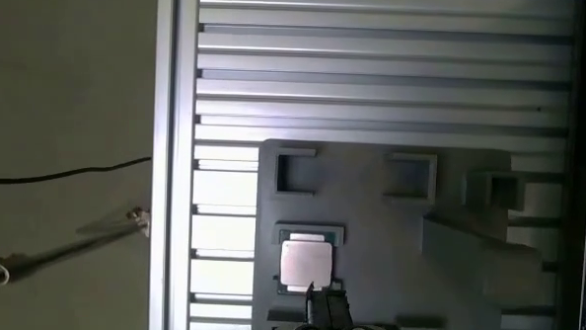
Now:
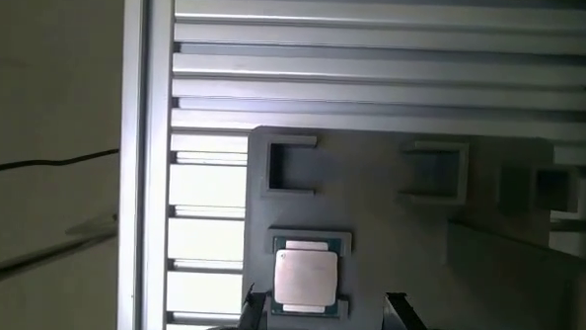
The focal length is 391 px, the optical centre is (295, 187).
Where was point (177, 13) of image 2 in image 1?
[199, 45]
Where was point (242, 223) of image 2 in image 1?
[253, 219]
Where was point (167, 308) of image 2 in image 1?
[190, 290]
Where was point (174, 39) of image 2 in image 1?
[197, 66]
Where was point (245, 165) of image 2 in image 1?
[256, 171]
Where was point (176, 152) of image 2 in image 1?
[198, 160]
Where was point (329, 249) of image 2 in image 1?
[325, 240]
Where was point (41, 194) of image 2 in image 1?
[53, 193]
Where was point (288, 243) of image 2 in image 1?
[292, 235]
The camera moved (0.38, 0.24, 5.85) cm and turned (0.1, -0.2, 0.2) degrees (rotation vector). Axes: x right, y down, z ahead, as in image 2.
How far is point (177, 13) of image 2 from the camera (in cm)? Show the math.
Same point in image 1: (199, 45)
Lens distortion: small
Corrected for the turn = (199, 45) rotated by (-0.1, 0.2, -0.2) degrees = (200, 46)
Shift in y = 46 − 13 = 33 px
Pixels from centre = 46 − 187 = -141 px
Depth = (focal length × move down − pixels from centre × move ahead) ÷ shift = (391 × 0.24 − (-141) × 5.85) ÷ 33 = (93.84 − (-824.85)) ÷ 33 = 918.69 ÷ 33 = 27.8 cm
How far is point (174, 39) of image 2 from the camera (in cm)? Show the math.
Same point in image 1: (197, 66)
Lens distortion: small
Corrected for the turn = (197, 66) rotated by (-0.1, 0.2, -0.2) degrees = (198, 67)
Shift in y = 67 − 39 = 28 px
Pixels from centre = 67 − 187 = -120 px
Depth = (focal length × move down − pixels from centre × move ahead) ÷ shift = (391 × 0.24 − (-120) × 5.85) ÷ 28 = (93.84 − (-702)) ÷ 28 = 795.84 ÷ 28 = 28.4 cm
